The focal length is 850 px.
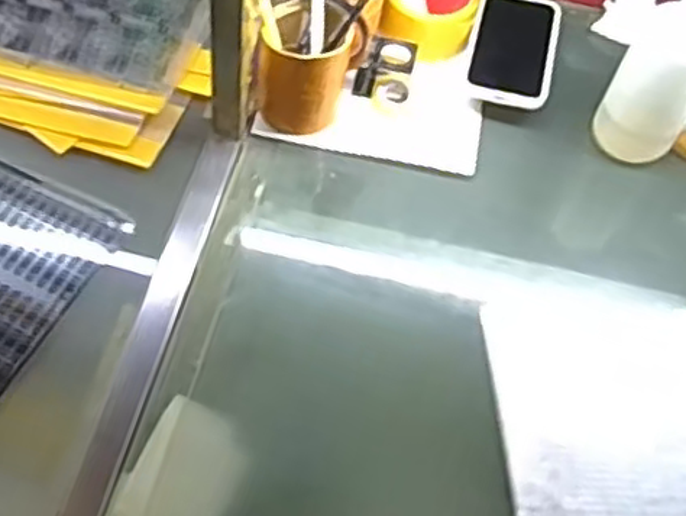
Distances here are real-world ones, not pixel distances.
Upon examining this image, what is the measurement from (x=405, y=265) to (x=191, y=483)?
10.39 inches

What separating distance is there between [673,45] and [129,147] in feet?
1.609

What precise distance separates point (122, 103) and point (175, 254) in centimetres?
18.1

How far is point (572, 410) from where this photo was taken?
702 millimetres

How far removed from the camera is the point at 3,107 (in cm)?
81.2

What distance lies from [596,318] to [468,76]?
0.270 m

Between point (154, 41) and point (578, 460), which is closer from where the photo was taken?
point (578, 460)

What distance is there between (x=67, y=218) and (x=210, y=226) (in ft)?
0.428

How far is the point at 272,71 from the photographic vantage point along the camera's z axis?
0.787 meters

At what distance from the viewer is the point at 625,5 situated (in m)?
0.961

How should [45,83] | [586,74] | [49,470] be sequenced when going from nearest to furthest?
[49,470], [45,83], [586,74]

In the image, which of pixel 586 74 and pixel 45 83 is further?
pixel 586 74

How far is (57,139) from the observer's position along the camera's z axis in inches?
31.35

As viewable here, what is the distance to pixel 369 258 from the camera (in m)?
0.770

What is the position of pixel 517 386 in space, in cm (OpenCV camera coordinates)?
(13.4, 9.9, 70.6)

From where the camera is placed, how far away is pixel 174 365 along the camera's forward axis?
0.688 meters

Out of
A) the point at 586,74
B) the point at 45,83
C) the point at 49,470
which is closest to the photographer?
the point at 49,470

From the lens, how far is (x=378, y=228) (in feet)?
2.602

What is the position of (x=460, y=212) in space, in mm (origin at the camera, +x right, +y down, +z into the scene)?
(106, -44, 811)

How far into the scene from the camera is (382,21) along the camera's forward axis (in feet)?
2.889

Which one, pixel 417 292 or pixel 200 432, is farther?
pixel 417 292

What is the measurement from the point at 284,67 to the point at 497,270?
0.862ft

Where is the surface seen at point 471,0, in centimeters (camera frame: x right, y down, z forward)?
(12.9, -26.6, 88.9)
